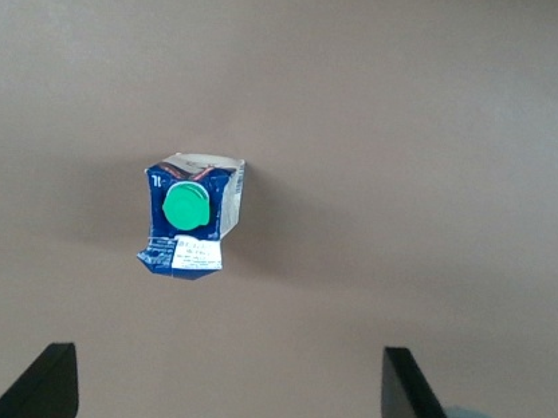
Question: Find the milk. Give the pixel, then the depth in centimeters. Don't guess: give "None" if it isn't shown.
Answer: 188,219, 36.2 cm

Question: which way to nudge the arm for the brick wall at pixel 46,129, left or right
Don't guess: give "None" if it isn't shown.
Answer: None

